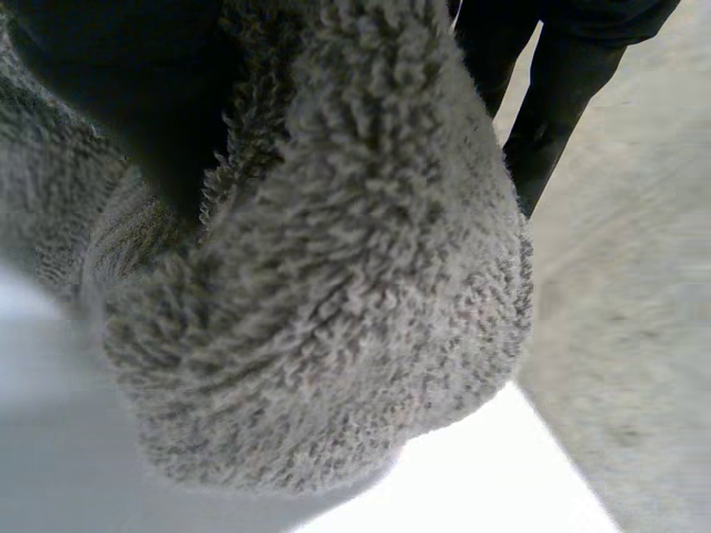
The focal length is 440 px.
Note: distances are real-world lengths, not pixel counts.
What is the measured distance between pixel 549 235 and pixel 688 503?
337 millimetres

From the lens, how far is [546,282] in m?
0.591

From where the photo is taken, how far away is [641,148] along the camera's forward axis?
0.561 metres

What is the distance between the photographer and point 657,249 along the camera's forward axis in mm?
530

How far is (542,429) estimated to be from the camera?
0.528 m

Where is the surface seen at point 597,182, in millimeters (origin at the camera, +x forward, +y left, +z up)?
(582, -329, 108)

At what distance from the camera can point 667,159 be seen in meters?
0.544

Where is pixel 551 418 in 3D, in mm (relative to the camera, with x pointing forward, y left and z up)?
(553, -254, -197)

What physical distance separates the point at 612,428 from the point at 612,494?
0.244 ft

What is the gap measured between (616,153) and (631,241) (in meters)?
0.122

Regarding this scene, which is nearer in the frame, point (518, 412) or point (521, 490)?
point (521, 490)

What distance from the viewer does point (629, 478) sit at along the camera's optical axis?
0.499 meters

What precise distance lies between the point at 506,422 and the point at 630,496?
223 millimetres

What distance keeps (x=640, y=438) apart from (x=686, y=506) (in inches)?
2.90

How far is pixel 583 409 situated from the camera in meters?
0.537

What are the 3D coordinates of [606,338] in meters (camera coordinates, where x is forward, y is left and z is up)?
(0.540, -0.316, -0.094)

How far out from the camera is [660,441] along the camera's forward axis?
1.611 feet

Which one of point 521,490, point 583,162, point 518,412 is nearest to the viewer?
point 521,490

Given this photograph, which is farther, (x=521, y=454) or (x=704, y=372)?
(x=704, y=372)

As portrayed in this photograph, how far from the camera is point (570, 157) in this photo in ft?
1.991

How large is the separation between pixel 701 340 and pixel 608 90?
34.5 centimetres

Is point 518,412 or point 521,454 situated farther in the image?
point 518,412

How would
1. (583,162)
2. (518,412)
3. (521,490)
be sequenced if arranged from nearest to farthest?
(521,490)
(518,412)
(583,162)
